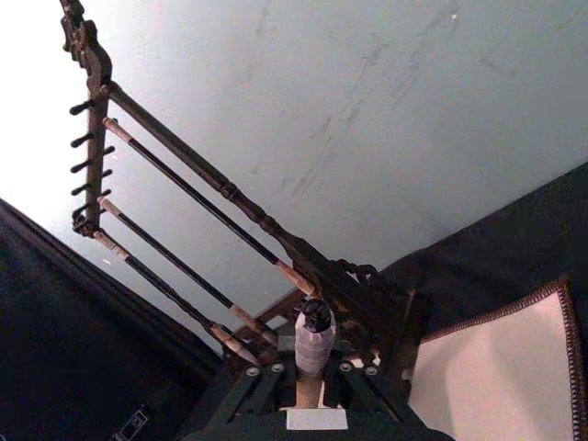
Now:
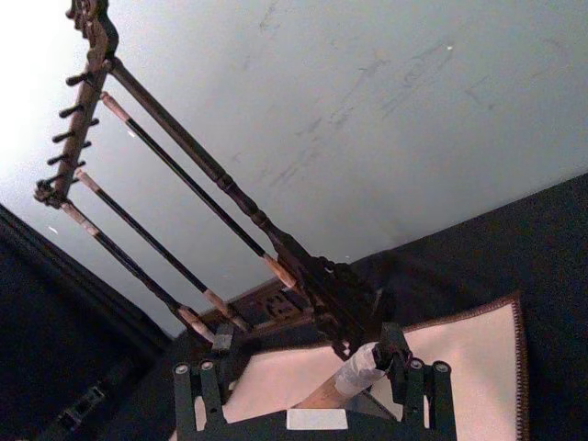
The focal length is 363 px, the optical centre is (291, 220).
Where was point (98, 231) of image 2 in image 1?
[128, 256]
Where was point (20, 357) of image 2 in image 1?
[85, 385]
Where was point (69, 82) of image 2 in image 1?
[72, 111]
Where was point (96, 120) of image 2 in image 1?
[112, 148]
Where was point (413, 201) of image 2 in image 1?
[443, 192]
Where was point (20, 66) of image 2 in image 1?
[59, 112]
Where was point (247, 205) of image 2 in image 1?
[254, 212]
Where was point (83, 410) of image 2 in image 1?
[130, 434]
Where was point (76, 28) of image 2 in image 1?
[74, 59]
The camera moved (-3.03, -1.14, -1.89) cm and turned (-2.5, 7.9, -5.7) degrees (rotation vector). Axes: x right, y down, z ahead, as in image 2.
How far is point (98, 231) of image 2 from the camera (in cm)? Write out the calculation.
Same point in image 1: (128, 256)
Lens distortion: small
Without the rotation = (128, 256) rotated by (2.5, -7.9, 5.7) degrees = (62, 222)
Shift in x = 62 - 98 = -36 px
Pixels from centre = 62 - 291 = -229 px
Depth = (focal length * move right - pixels from centre * move ahead) / shift = (363 * (-3.03) - (-229) * (-1.89)) / (-36) = (-1099.89 - 432.81) / (-36) = -1532.7 / (-36) = 42.6 cm
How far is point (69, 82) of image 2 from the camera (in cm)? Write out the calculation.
Same point in image 1: (72, 111)
Lens distortion: small
Without the rotation = (72, 111) rotated by (2.5, -7.9, 5.7) degrees = (7, 55)
Shift in x = 7 - 69 = -62 px
Pixels from centre = 7 - 291 = -284 px
Depth = (focal length * move right - pixels from centre * move ahead) / shift = (363 * (-3.03) - (-284) * (-1.89)) / (-62) = (-1099.89 - 536.76) / (-62) = -1636.65 / (-62) = 26.4 cm
